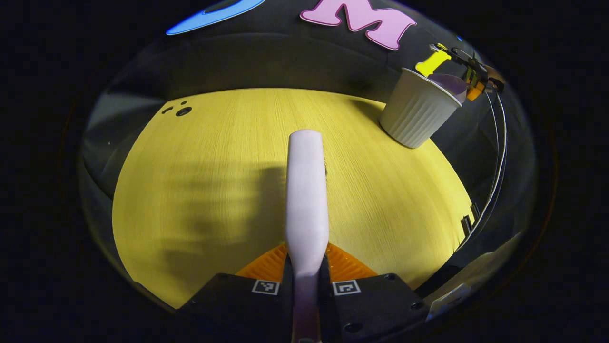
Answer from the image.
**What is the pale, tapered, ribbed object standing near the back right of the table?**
It looks like a small open-topped bin.

**Give the depth of the bin located at (418, 109) relative to the camera. Give it in inches. Digits only.**
10.1

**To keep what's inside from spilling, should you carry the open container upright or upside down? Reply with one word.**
Upright

**Which of pixel (395, 114) and pixel (375, 82) is at the front, depth-wise?**
pixel (395, 114)

**What is the depth value of pixel (315, 145)? Give it in inches. Digits only.**
5.3

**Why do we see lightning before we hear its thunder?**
Light travels through air much faster than sound does.

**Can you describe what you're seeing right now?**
My gripper is holding a pale, smooth, long object over a yellow wood-grain table, with a light grey bin at the back right and pink and blue shapes on a dark background behind it.

**From where this photo was taken, how far away is pixel (244, 78)? Give it in inches. Digits only.**
13.3

